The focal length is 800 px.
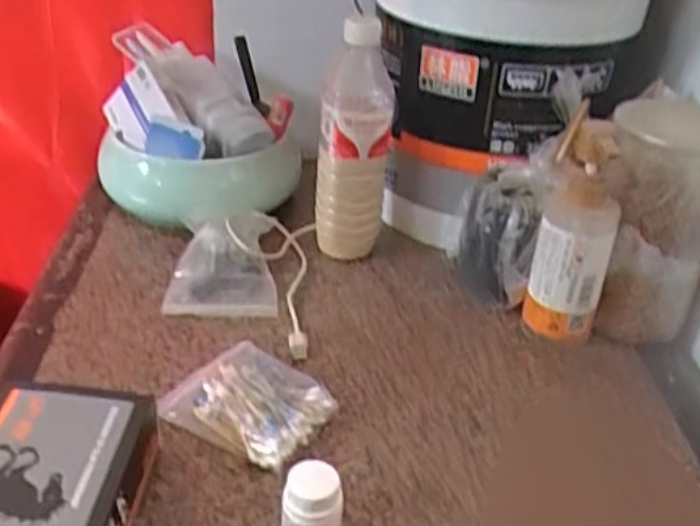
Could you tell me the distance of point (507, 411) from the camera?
2.007 ft

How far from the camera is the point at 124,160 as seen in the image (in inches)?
31.14

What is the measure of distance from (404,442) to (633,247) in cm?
24.8

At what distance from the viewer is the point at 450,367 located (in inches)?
25.60

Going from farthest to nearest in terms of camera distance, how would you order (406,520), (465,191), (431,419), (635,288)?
(465,191)
(635,288)
(431,419)
(406,520)

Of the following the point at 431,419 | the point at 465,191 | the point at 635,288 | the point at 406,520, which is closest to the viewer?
the point at 406,520

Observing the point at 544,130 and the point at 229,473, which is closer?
the point at 229,473

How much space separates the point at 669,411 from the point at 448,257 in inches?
10.09

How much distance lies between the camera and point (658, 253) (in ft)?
2.10

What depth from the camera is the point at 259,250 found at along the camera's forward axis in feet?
2.44

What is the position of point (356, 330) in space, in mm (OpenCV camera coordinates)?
(6, 58, 690)

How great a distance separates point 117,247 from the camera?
0.77 metres

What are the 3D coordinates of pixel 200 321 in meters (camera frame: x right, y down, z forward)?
(-0.126, 0.049, 0.675)

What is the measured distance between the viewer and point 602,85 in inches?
28.42

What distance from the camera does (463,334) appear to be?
69.7 centimetres

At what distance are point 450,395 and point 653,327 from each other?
19.1 centimetres

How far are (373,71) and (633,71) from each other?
24.0 cm

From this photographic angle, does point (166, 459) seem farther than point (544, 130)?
No

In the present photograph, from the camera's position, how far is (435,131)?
0.74 meters

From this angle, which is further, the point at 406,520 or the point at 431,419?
the point at 431,419

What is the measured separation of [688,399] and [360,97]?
0.37m

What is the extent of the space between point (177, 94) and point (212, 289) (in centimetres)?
21.5

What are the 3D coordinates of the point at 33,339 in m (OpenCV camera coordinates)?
(-0.259, 0.063, 0.653)
